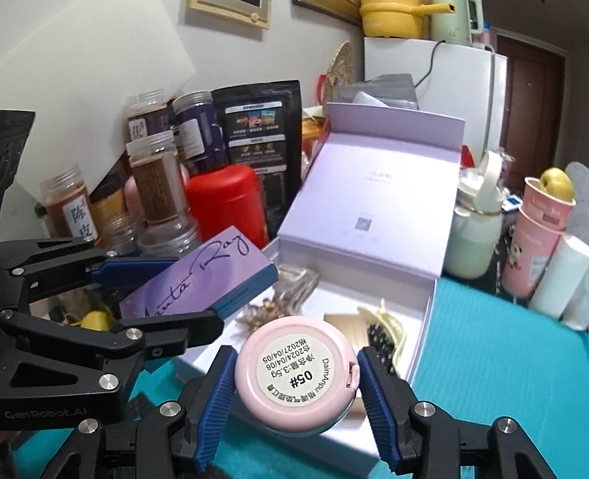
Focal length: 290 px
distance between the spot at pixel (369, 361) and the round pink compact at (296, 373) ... 2.8 cm
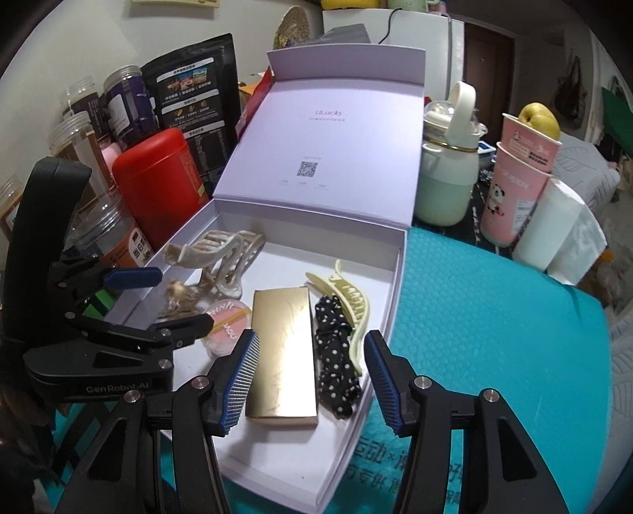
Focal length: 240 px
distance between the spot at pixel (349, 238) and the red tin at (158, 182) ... 21.3 cm
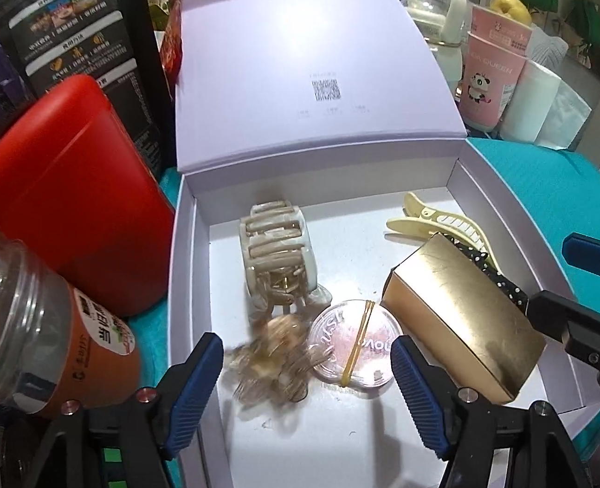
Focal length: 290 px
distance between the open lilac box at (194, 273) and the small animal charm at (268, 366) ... 7.2 cm
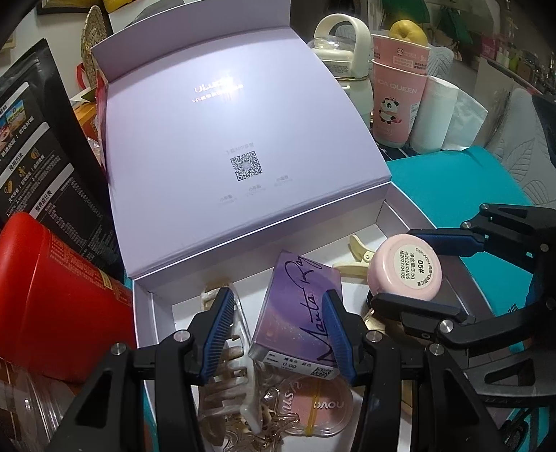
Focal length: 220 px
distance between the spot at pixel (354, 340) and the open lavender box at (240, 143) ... 14.4 cm
